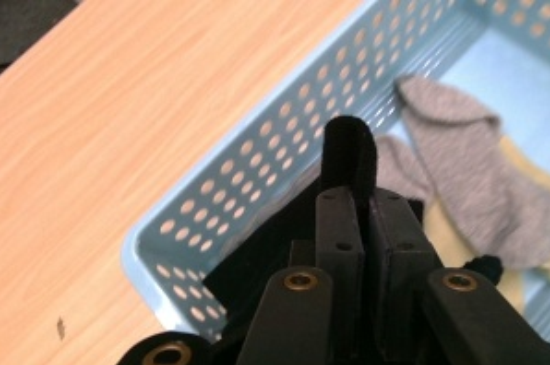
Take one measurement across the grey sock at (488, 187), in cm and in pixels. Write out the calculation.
True size ≈ 14.5 cm
Edge pixels: (405, 77), (544, 261)
Size in the image = √((544 - 405)² + (261 - 77)²) = 231 px
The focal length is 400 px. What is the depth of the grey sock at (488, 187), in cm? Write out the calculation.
Depth = focal length · true size / size in the image = 400 · 14.5 / 231 = 25.1 cm
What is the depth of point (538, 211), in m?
0.230
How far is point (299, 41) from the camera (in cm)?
31.5
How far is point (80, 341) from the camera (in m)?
0.279
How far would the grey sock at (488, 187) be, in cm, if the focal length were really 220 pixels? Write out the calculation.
Depth = focal length · true size / size in the image = 220 · 14.5 / 231 = 13.8 cm
